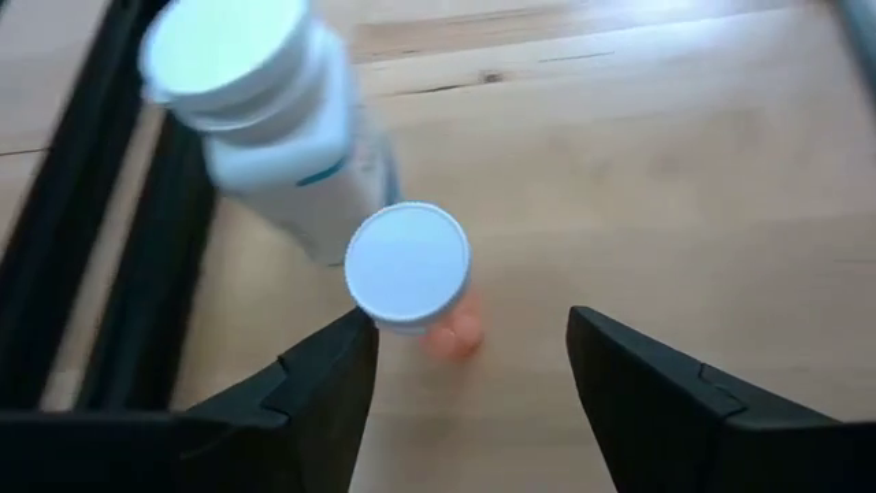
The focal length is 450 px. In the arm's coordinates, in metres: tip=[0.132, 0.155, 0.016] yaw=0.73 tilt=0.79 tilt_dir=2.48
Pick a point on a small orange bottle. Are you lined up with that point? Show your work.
Small orange bottle: at (411, 273)
Spot straight below the gripper: (482, 328)
Offset right in the picture: about -0.012 m
Offset up in the picture: about 0.005 m
Picture right, in the arm's axes = (cos(yaw), sin(yaw)) = (cos(0.73), sin(0.73)) = (0.745, 0.667)
Picture up, in the arm's axes = (-sin(yaw), cos(yaw)) = (-0.667, 0.745)
Move = offset right * picture right + offset up * picture up = -0.012 * (0.745, 0.667) + 0.005 * (-0.667, 0.745) = (-0.012, -0.004) m
New position = tip + move = (0.132, 0.155) + (-0.012, -0.004) = (0.120, 0.151) m
Length of the move = sqrt((-0.012)^2 + (-0.004)^2) = 0.013 m
Lined up (within 0.02 m)? 0.013 < 0.02, so yes
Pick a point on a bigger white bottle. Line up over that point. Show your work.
Bigger white bottle: at (267, 110)
Spot straight below the gripper: (482, 328)
Offset right in the picture: about -0.043 m
Offset up in the picture: about 0.042 m
Picture right, in the arm's axes = (cos(yaw), sin(yaw)) = (cos(0.73), sin(0.73)) = (0.745, 0.667)
Picture up, in the arm's axes = (-sin(yaw), cos(yaw)) = (-0.667, 0.745)
Move = offset right * picture right + offset up * picture up = -0.043 * (0.745, 0.667) + 0.042 * (-0.667, 0.745) = (-0.060, 0.003) m
New position = tip + move = (0.132, 0.155) + (-0.060, 0.003) = (0.072, 0.158) m
Length of the move = sqrt((-0.060)^2 + 0.003^2) = 0.060 m
Lined up before the move (within 0.02 m)? 0.060 >= 0.02, so no
